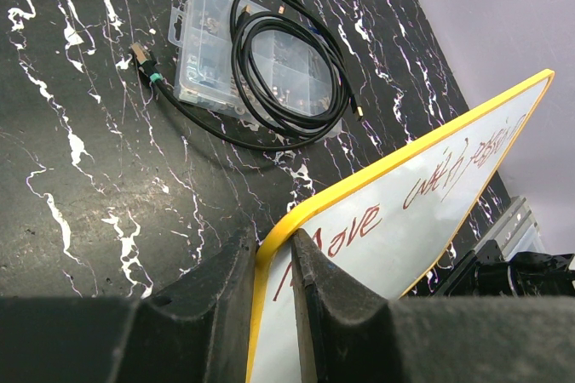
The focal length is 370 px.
required lateral move for the whiteboard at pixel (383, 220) = Right.
the whiteboard distance along gripper axis = 1.6 inches.
